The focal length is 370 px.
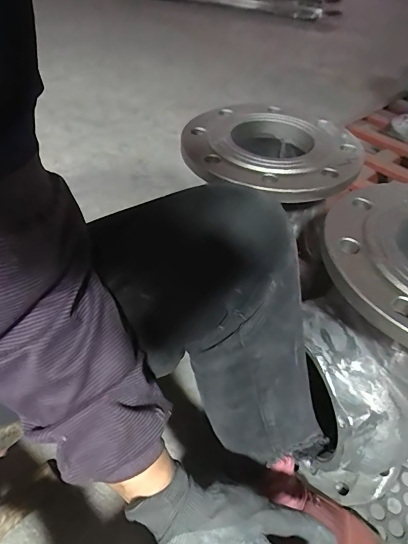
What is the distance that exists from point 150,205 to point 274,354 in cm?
15.9

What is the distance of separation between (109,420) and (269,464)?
0.229 m

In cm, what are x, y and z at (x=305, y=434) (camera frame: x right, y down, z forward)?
(10.6, 17.0, 38.8)

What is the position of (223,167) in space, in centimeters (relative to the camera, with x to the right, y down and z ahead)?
(2.2, -11.4, 40.6)

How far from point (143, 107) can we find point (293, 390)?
4.682ft

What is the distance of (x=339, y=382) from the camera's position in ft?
1.171

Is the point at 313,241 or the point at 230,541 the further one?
the point at 313,241

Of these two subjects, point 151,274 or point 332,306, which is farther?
point 332,306

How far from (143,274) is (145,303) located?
22 mm

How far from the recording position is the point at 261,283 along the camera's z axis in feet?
0.883

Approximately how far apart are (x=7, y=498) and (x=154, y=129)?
1.222 metres

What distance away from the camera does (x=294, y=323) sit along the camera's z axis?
12.14 inches

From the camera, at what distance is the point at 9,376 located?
0.791ft

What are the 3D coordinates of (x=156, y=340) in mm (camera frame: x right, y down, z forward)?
(-36, 53, 286)

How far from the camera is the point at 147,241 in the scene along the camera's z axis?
0.914ft

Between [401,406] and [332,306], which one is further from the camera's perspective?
[332,306]

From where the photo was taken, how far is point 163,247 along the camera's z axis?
10.83 inches

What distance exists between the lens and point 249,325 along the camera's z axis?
28.2 cm

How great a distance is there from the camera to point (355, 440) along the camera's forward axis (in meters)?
0.360

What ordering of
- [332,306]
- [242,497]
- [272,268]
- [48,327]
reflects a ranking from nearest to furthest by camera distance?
[48,327], [272,268], [242,497], [332,306]

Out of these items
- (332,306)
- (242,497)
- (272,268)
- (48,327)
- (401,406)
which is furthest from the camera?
(332,306)

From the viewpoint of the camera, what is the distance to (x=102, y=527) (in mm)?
474

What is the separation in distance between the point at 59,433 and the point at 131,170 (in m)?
1.028
